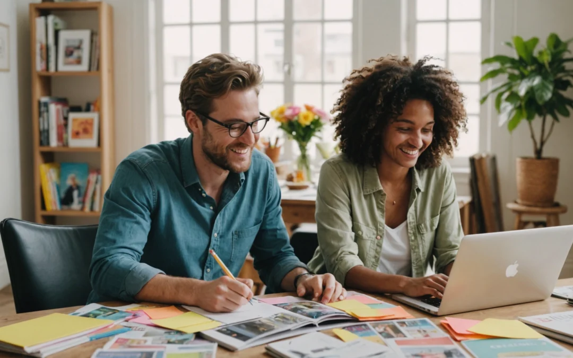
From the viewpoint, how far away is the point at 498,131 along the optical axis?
4.19 metres

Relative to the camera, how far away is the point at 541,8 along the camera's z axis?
406 centimetres

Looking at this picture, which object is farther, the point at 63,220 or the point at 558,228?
the point at 63,220

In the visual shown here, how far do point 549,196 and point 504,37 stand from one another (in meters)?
1.11

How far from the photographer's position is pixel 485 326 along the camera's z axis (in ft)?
4.39

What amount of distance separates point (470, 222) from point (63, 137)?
9.58ft

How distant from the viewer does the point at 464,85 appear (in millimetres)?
4379

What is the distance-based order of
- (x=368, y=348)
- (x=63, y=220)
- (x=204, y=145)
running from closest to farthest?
(x=368, y=348)
(x=204, y=145)
(x=63, y=220)

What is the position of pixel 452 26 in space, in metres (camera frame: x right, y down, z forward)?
(1.16, -1.07, 4.36)

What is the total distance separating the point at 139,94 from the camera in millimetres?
4715

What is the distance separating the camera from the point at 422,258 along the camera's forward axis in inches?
78.2

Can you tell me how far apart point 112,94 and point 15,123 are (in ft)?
2.38

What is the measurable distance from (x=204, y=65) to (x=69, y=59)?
121 inches

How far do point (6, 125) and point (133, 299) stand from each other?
323 cm

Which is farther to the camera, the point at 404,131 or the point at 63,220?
the point at 63,220

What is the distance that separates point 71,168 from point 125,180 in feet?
10.4

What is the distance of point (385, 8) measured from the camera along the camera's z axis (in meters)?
4.32

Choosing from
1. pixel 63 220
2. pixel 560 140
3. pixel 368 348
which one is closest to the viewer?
pixel 368 348

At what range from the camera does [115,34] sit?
470cm

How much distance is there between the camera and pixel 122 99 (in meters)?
4.73

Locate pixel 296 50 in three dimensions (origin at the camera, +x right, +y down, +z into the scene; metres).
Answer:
(0.07, -0.96, 4.65)

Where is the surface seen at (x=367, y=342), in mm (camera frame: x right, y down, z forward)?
(158, 320, 1215)
